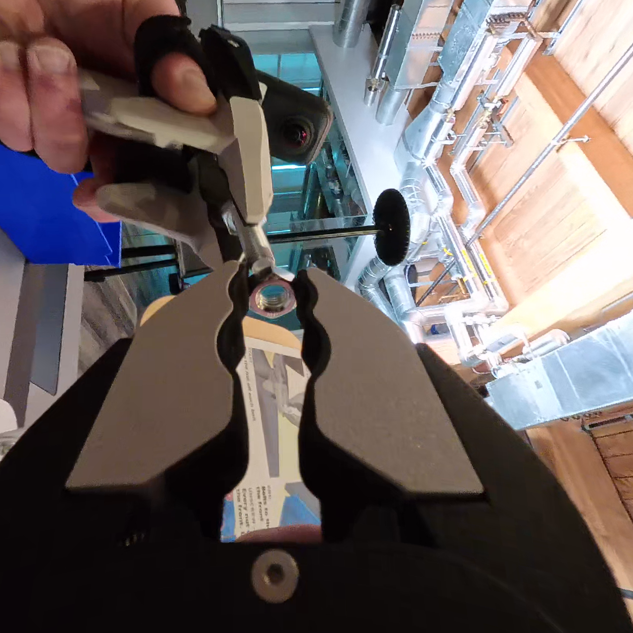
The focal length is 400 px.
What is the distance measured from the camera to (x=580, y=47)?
2772 millimetres

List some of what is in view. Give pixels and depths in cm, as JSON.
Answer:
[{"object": "bolt shank", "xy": [254, 242], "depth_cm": 14.2}, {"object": "nut", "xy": [271, 298], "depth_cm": 13.9}]

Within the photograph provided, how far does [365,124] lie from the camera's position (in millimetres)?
4176

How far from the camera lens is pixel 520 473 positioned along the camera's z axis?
0.237ft

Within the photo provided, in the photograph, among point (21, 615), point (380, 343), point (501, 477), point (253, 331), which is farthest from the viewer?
point (253, 331)

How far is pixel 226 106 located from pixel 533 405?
2.590 metres

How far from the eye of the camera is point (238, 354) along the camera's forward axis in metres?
0.105

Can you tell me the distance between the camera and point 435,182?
11.163ft

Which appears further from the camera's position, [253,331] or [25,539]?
[253,331]

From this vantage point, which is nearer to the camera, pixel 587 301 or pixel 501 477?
pixel 501 477

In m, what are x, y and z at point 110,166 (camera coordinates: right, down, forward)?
(-0.103, -0.075, 0.185)

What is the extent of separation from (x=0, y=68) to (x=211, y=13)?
1870mm

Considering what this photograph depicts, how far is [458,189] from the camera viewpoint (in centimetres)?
378.1

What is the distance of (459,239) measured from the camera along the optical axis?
10.915ft

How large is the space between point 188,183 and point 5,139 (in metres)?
0.082

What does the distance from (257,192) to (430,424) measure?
0.099 m

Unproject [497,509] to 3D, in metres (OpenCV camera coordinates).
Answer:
(0.027, 0.029, 0.067)

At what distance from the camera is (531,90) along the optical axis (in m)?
2.781
